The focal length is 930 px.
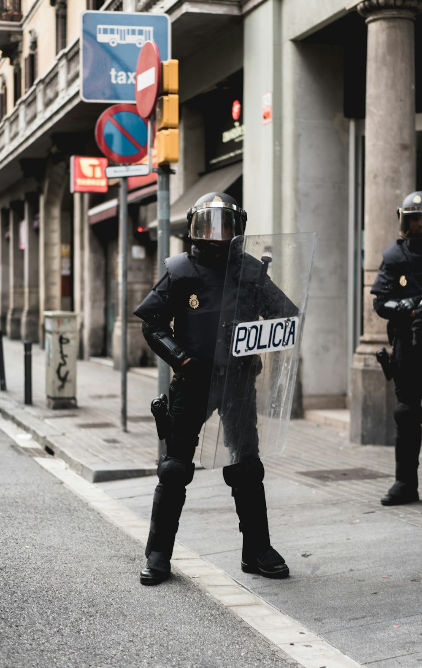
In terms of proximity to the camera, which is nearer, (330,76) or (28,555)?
(28,555)

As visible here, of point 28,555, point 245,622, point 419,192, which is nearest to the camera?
point 245,622

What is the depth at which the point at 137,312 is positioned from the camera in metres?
4.51

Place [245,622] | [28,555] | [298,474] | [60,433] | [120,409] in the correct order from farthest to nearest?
[120,409] → [60,433] → [298,474] → [28,555] → [245,622]

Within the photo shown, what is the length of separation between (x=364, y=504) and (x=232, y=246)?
2684 millimetres

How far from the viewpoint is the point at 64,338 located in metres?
11.6

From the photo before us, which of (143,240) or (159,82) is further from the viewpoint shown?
(143,240)

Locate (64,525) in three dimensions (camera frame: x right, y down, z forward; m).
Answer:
(-0.90, 1.18, 5.72)

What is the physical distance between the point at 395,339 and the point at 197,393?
2.18 m

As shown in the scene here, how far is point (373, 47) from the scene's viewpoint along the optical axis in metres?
8.70

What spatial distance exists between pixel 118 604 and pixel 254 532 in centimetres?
83

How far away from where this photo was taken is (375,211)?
871cm

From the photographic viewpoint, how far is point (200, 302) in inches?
176

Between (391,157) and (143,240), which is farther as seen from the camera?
(143,240)

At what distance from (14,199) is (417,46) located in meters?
23.6

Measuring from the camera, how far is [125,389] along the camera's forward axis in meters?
9.20

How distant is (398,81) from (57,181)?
1681cm

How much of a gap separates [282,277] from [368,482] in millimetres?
2960

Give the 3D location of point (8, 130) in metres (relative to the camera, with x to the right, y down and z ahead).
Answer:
(-6.05, -6.06, 27.72)

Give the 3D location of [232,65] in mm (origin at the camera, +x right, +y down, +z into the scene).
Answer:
(287, -3625, 12539)

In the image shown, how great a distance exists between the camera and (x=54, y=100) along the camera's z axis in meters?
21.3

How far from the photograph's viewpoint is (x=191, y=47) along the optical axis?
13406 mm

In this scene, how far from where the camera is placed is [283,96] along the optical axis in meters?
10.9
